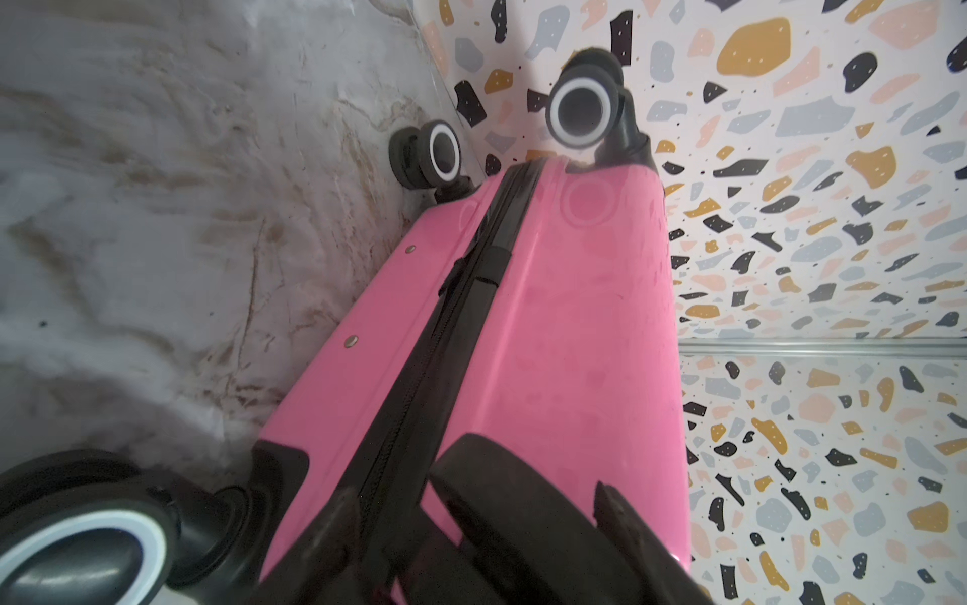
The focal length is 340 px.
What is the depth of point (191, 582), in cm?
13.2
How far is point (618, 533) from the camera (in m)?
0.077
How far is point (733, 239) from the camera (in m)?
0.540
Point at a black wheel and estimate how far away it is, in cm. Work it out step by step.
Pixel: (582, 104)
Edges: (549, 97), (617, 114)
Size in the image = sqrt((617 - 549)**2 + (114 - 97)**2) = 70 px
Physical size ~ 4.8 cm
Depth = focal length * physical size / size in the image = 340 * 4.8 / 70 = 23.3 cm
